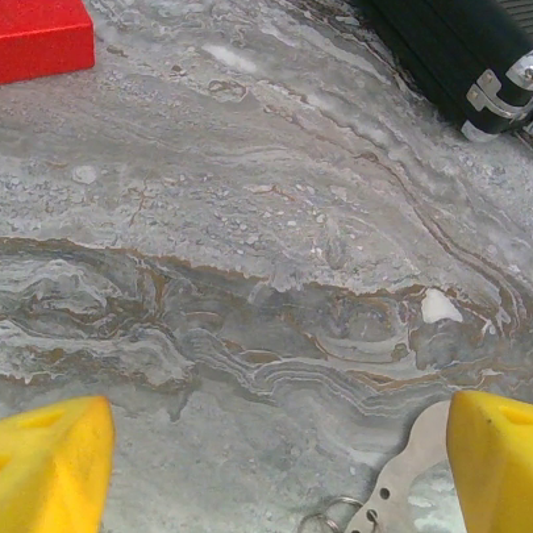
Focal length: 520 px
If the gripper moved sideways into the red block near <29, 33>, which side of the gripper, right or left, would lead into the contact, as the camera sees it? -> left
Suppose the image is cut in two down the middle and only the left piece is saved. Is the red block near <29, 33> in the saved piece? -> yes
